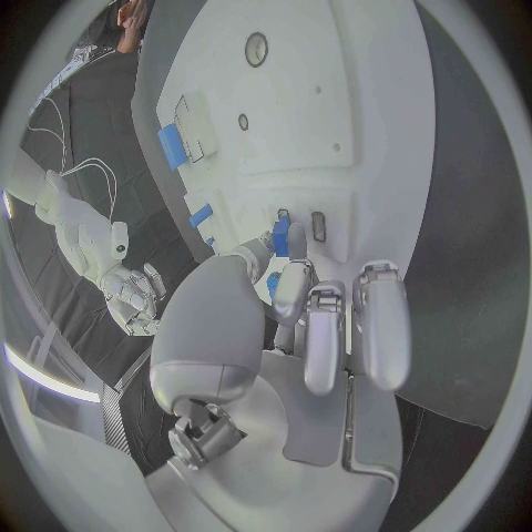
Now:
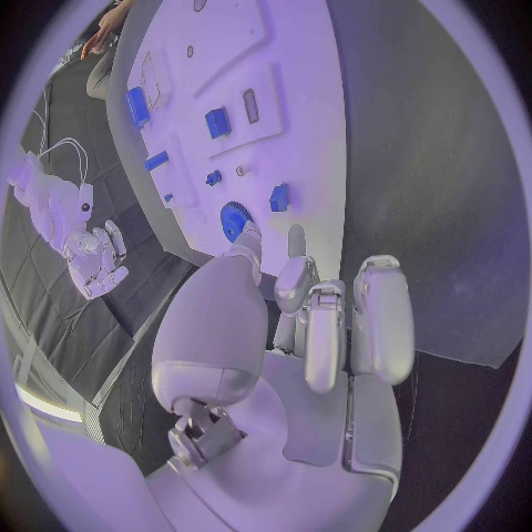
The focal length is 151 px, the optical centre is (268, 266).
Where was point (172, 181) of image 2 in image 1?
[215, 231]
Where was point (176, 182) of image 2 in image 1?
[220, 233]
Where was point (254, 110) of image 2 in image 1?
[321, 231]
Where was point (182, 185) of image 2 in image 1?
[227, 239]
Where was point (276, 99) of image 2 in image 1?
[347, 234]
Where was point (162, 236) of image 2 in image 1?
[194, 251]
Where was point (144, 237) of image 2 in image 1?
[173, 239]
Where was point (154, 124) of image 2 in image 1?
[194, 170]
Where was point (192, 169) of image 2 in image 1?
[239, 229]
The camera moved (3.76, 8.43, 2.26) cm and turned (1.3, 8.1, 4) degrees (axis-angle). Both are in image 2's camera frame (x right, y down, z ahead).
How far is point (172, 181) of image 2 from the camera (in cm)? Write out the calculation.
Match in image 1: (215, 231)
Lens distortion: too large to triangulate
Depth ≈ 22.6 cm
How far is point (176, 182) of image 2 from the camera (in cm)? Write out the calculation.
Match in image 1: (220, 233)
Lens distortion: too large to triangulate
Depth ≈ 22.0 cm
